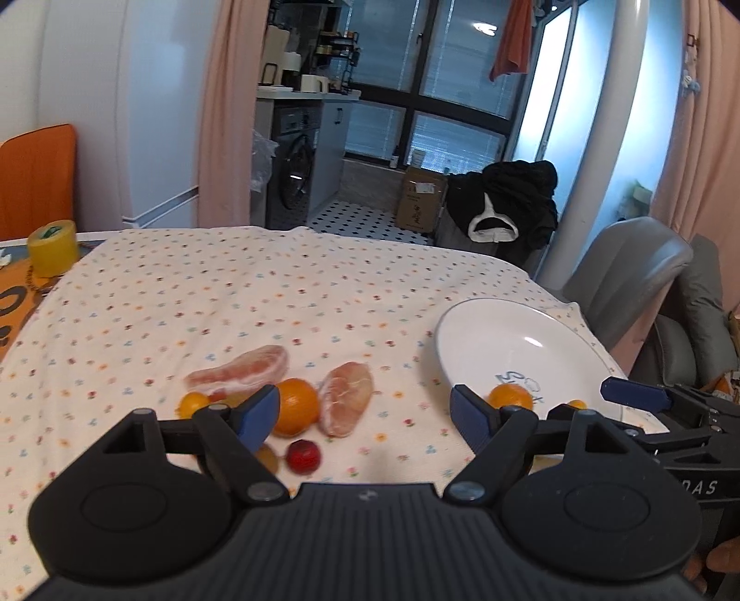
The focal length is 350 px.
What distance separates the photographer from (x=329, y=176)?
8.091 ft

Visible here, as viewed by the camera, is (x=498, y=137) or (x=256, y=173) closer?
(x=256, y=173)

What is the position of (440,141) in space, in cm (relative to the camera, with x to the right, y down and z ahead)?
(60.5, -137.1, 254.7)

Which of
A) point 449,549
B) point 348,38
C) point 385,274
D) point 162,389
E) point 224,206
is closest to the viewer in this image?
point 449,549

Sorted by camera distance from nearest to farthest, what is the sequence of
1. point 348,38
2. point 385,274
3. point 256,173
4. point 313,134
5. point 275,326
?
point 275,326 → point 385,274 → point 256,173 → point 313,134 → point 348,38

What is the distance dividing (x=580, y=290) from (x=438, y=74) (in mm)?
2090

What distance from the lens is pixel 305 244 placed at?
1.582ft

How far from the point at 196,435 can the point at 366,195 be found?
2.890 meters

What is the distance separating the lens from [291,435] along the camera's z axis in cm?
22.6

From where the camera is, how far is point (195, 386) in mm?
238

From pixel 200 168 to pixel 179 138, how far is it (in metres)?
0.163

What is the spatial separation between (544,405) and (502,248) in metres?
1.015

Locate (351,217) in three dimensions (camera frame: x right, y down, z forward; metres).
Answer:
(-0.114, -0.691, 2.557)

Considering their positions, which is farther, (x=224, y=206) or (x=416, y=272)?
(x=224, y=206)

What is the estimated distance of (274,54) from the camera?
50.23 inches

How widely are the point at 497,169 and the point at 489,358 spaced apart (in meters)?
1.075

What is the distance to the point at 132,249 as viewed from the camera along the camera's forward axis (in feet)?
1.295

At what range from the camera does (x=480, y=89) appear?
2.196 meters

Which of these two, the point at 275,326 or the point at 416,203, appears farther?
the point at 416,203

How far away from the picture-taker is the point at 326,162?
7.574 ft

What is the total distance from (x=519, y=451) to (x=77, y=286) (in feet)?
1.405

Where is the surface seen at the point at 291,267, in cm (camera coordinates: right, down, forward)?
(-9.5, -5.3, 42.7)

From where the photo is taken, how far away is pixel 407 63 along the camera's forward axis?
7.305 feet
